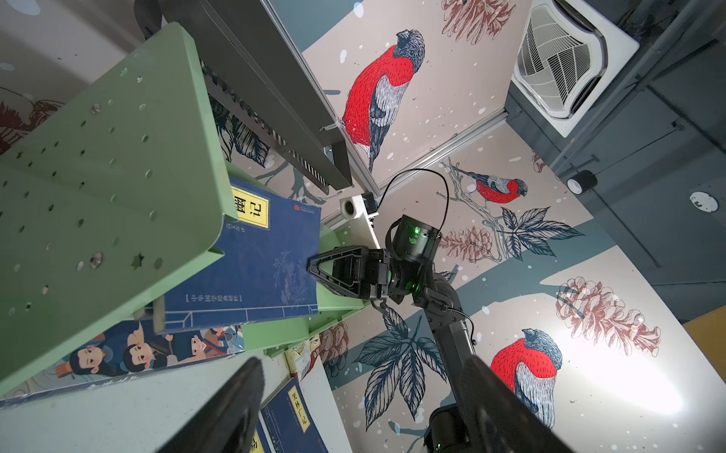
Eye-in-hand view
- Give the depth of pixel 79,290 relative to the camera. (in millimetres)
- 152 millimetres
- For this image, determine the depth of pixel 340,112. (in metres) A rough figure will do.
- 0.61 metres
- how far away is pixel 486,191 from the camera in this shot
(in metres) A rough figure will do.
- 0.86 metres
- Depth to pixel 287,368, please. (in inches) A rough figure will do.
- 27 inches
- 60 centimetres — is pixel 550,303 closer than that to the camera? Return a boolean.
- false
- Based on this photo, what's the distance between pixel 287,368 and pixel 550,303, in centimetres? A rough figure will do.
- 75 centimetres
